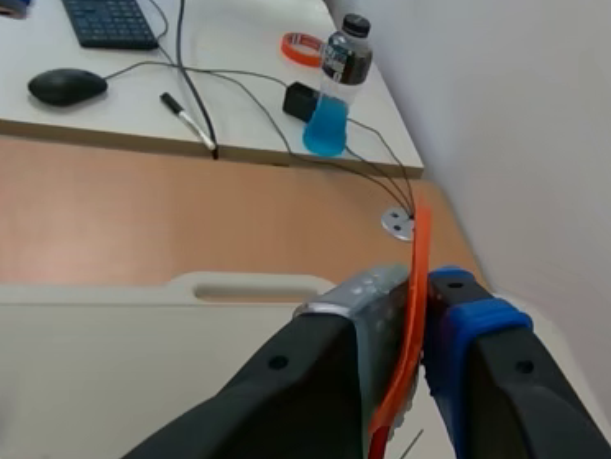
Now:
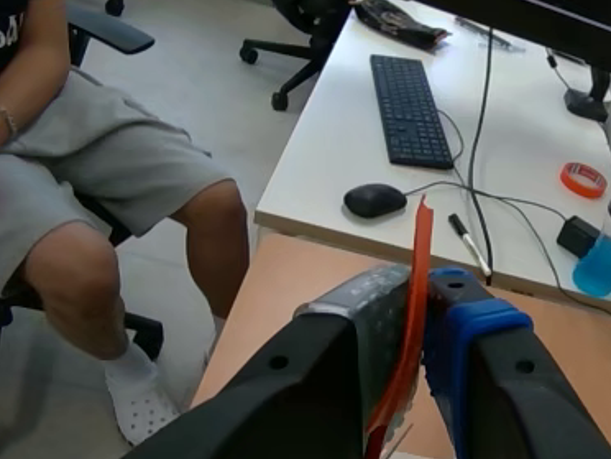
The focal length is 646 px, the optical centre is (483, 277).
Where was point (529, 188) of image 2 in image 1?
[247, 61]
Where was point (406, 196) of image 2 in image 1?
[106, 80]
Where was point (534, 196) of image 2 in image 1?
[251, 67]
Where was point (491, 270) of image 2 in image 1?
[215, 144]
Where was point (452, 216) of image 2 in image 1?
[164, 95]
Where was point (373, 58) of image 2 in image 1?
out of view
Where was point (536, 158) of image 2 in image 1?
[252, 32]
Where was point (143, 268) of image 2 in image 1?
out of view
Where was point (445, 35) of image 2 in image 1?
out of view
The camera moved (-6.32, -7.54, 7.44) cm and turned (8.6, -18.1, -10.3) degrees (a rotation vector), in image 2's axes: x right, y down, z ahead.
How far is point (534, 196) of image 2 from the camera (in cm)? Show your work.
In image 1: (251, 67)
Lens distortion: small
Without the rotation = (251, 67) rotated by (-8.6, 18.1, 10.3) degrees = (497, 161)
Parallax in x = 497 - 534 = -37 px
Pixels from centre = 497 - 483 = 14 px
Depth = (focal length * move right - pixels from centre * move ahead) / parallax = (646 * (-6.32) - 14 * 7.44) / (-37) = (-4082.72 - 104.16) / (-37) = -4186.88 / (-37) = 113.2 cm
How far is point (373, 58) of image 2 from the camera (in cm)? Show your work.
In image 1: out of view, so can't triangulate
Depth ≈ 132.6 cm
